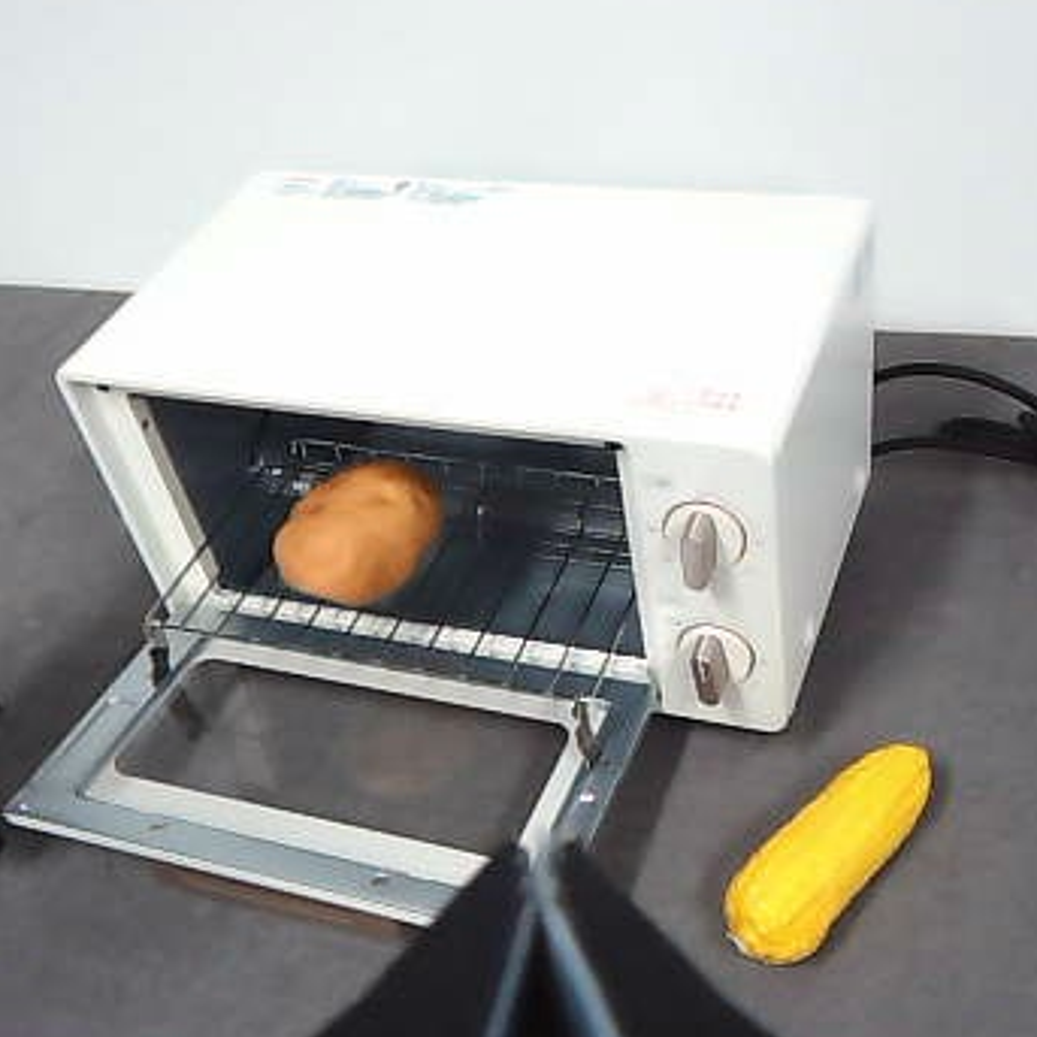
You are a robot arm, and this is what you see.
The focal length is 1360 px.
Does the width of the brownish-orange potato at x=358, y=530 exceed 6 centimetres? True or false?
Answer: true
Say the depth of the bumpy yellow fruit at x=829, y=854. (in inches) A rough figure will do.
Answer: 24 inches
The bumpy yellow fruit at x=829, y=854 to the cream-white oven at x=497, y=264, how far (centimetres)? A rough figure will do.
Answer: 33 centimetres
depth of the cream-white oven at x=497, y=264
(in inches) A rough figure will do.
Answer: 27 inches
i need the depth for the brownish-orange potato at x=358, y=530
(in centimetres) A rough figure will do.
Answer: 67 centimetres
